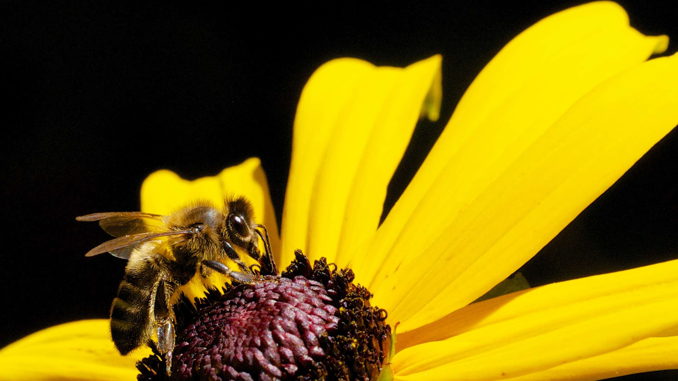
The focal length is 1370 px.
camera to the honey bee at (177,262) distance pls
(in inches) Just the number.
4
